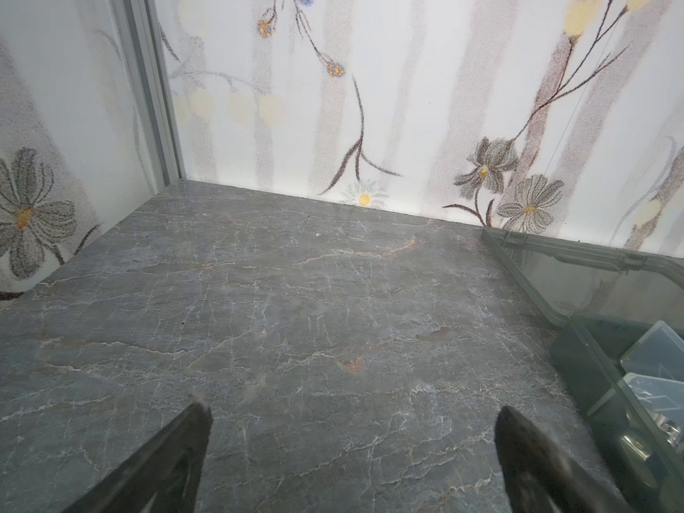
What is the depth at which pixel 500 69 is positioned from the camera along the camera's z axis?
0.387 meters

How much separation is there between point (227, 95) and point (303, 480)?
1.461 ft

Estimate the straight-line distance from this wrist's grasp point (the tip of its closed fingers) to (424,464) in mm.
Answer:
130

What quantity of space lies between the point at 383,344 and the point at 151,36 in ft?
1.488

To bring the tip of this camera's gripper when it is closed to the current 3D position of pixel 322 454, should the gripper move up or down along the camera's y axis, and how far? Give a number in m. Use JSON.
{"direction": "down", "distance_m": 0.068}

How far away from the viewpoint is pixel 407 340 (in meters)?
0.261

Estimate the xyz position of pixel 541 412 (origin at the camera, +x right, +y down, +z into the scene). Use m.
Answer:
(0.158, 0.116, 0.223)

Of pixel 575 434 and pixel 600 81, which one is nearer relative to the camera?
pixel 575 434

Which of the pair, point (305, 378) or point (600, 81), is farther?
point (600, 81)

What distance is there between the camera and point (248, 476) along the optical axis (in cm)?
17.1

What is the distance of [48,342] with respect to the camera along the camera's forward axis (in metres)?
0.218

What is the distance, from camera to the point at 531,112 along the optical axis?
413 mm

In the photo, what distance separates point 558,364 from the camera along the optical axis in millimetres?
253

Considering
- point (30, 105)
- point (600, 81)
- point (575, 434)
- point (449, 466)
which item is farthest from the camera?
point (600, 81)

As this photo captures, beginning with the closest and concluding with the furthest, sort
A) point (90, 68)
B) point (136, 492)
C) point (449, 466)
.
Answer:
1. point (136, 492)
2. point (449, 466)
3. point (90, 68)

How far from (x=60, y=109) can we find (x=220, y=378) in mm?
312

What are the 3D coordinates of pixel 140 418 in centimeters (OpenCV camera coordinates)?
(-12.8, 9.6, 18.7)

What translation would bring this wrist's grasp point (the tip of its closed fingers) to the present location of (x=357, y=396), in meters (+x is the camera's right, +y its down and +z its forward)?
(0.010, 0.048, 0.121)

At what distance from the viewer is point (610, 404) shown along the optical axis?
201 millimetres

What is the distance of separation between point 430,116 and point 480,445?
39.3 centimetres

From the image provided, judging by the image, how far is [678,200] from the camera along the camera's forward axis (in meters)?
0.467

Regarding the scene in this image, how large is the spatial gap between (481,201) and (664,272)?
27.4 cm

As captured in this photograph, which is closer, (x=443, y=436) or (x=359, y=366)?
(x=443, y=436)

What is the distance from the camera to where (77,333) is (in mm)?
225

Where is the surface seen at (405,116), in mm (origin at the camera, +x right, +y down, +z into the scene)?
(97, -197, 425)

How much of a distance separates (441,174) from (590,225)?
0.963 feet

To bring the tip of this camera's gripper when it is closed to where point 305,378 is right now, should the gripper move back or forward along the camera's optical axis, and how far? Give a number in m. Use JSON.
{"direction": "forward", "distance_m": 0.127}
